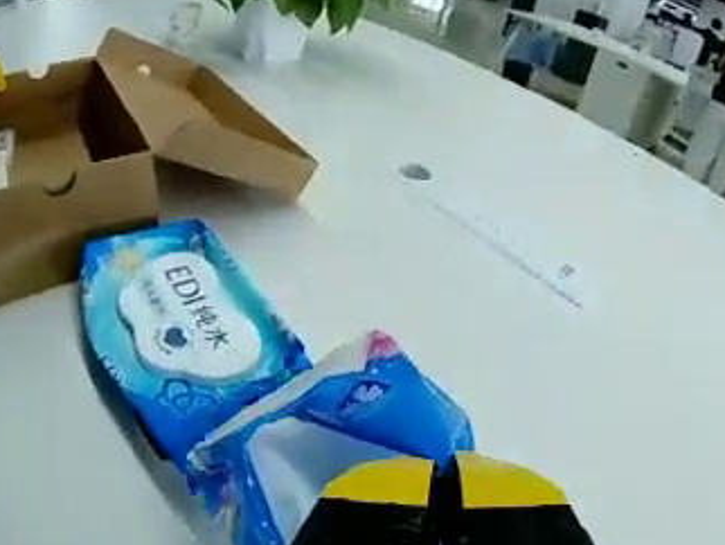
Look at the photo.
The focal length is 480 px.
<question>Which has the larger depth value, the spot at pixel column 109, row 82 or the spot at pixel column 705, row 100?</question>
<answer>the spot at pixel column 705, row 100</answer>
<question>Distance of the spot at pixel column 102, row 420 relative to the spot at pixel column 415, row 88?</question>
<answer>0.759 m</answer>
<question>How far does the camera sit from the spot at pixel column 102, row 420?</question>
<answer>0.245 m</answer>
<question>The spot at pixel column 415, row 88 and the spot at pixel column 507, row 332: which of them is farther from the lens?</question>
<answer>the spot at pixel column 415, row 88</answer>
<question>What's the distance from my viewpoint to the spot at pixel column 705, row 433?</question>
<answer>0.290 m</answer>
<question>From this vantage point, how far off is the spot at pixel column 660, row 383?</question>
<answer>0.331 m</answer>
<question>In the actual world, the spot at pixel column 507, row 332 is how far from the spot at pixel column 705, row 100?</question>
<answer>2.871 m</answer>
